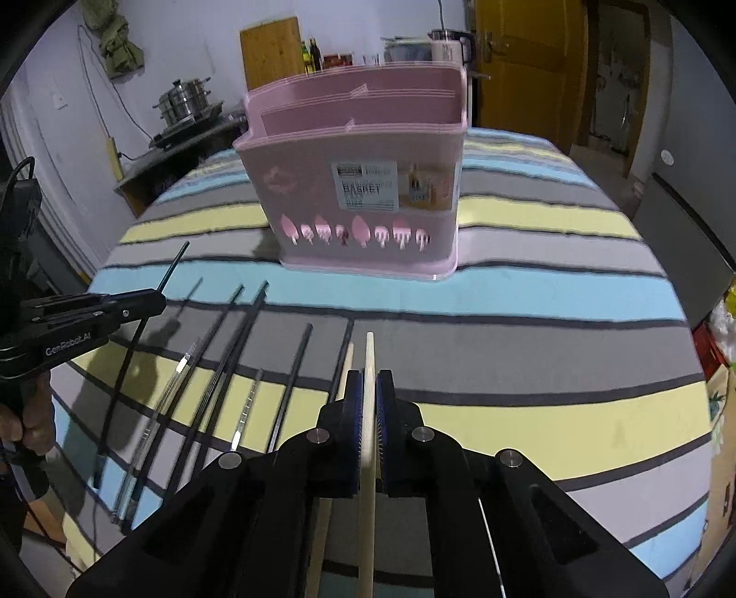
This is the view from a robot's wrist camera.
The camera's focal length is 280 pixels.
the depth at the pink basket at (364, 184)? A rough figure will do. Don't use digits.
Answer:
fifteen centimetres
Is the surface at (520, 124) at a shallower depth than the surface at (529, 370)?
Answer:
no
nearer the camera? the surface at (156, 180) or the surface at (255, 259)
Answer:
the surface at (255, 259)
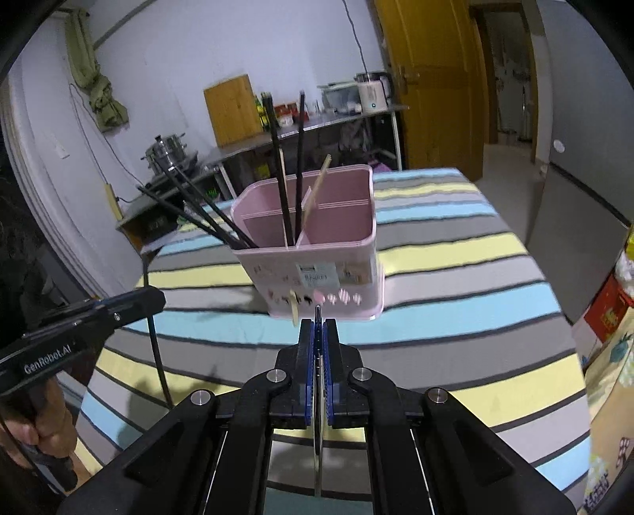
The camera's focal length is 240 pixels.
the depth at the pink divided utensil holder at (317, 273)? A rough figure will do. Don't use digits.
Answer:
twenty-three centimetres
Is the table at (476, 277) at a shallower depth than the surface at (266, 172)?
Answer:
yes
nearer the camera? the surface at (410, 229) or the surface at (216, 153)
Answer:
the surface at (410, 229)
